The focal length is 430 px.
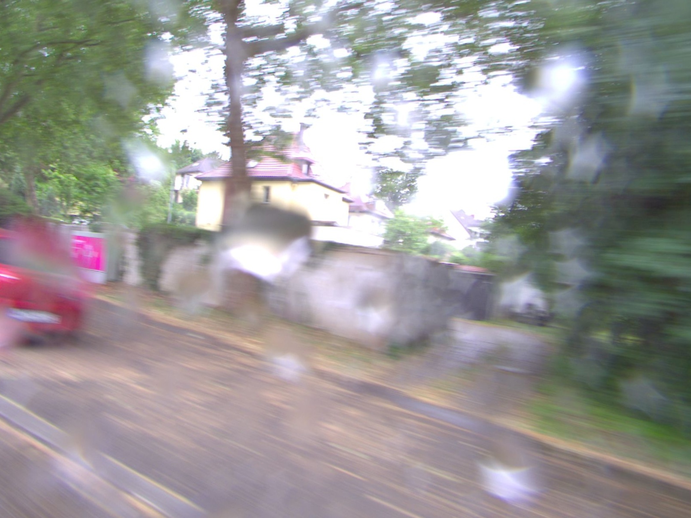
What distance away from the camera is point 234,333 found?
8.70 meters

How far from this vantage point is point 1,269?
5030 mm

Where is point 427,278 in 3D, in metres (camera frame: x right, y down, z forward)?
(2.24, 0.52, 11.81)

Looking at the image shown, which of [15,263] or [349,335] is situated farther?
[349,335]

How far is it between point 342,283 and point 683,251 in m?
6.28

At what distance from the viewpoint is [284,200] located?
35526mm

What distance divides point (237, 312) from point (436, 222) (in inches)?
1852

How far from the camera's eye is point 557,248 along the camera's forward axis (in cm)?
741

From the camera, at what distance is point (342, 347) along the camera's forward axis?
9.17m

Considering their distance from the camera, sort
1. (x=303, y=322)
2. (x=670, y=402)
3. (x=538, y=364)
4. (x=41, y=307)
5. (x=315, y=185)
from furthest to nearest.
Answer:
(x=315, y=185)
(x=538, y=364)
(x=303, y=322)
(x=670, y=402)
(x=41, y=307)

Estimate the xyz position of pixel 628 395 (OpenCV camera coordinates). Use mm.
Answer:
(5075, 2362, 7848)

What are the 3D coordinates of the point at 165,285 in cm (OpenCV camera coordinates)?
(-558, 78, 1294)

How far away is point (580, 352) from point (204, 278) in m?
9.68

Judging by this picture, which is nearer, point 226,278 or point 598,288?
point 598,288

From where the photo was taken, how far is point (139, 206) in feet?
98.7

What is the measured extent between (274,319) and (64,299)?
4.61 metres

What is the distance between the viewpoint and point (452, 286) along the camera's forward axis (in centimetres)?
1412

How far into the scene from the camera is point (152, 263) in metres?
13.2

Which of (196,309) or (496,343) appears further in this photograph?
(496,343)

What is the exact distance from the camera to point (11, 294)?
5096mm

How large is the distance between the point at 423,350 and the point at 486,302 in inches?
430

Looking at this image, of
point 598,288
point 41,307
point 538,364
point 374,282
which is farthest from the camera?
point 538,364

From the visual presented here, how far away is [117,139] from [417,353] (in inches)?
586
